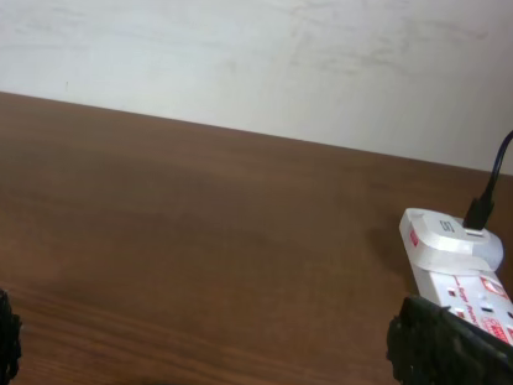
How far left or right of the fingertips is the white adapter at (454,253)?
a) left 20.0 centimeters
b) right 20.0 centimeters
=> b) right 20.0 centimeters
Does the TCP fall short of the white adapter at (454,253) after 10 centimeters along its heading?
a) Yes
b) No
=> a) Yes
